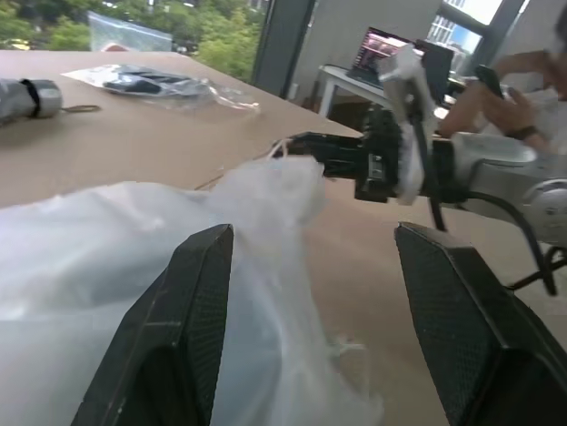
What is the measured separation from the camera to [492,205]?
25.9 cm

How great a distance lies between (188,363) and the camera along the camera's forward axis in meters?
0.061

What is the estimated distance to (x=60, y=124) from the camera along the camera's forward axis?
36.7cm

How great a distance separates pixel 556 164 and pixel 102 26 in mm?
1062

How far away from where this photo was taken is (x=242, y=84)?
0.714 m

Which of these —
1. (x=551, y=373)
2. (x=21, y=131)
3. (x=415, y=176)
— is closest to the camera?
(x=551, y=373)

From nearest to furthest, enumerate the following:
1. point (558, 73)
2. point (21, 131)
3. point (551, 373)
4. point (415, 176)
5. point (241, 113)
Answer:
point (551, 373)
point (415, 176)
point (21, 131)
point (241, 113)
point (558, 73)

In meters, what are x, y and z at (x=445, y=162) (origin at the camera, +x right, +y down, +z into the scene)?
(0.116, -0.036, 0.255)

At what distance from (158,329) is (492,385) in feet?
0.192

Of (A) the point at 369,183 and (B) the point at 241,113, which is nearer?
(A) the point at 369,183

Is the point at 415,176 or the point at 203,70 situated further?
the point at 203,70

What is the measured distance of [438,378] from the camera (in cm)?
7.6

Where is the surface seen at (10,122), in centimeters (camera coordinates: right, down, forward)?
(-26.5, -8.8, 34.0)

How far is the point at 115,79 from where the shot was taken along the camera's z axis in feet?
1.600

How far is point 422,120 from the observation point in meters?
0.230

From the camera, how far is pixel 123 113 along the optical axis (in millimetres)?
436

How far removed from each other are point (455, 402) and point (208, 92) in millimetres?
542

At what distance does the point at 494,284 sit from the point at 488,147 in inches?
8.85

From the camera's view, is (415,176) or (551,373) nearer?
(551,373)

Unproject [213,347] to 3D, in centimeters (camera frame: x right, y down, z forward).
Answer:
(-1.5, 2.8, 7.4)

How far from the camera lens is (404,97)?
22.1 cm

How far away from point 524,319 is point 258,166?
13.0 cm

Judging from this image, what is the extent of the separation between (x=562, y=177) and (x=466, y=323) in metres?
0.233
